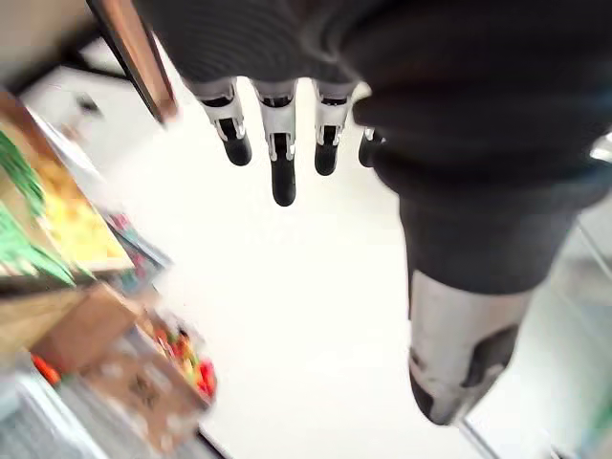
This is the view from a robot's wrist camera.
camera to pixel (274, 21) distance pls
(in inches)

2.6 in

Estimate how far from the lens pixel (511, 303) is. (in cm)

7.2 cm

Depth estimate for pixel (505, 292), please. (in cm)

6.9 cm

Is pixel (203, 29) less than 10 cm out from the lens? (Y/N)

Y

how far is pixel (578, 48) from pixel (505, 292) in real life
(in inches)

2.0 in

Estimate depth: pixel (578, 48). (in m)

0.042 m

